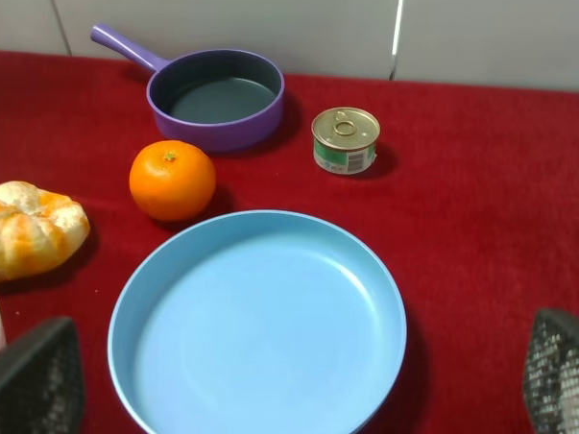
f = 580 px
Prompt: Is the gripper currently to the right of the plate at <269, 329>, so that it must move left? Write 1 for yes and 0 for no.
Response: 1

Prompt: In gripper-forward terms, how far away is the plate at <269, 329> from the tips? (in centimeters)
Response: 24.5 cm.

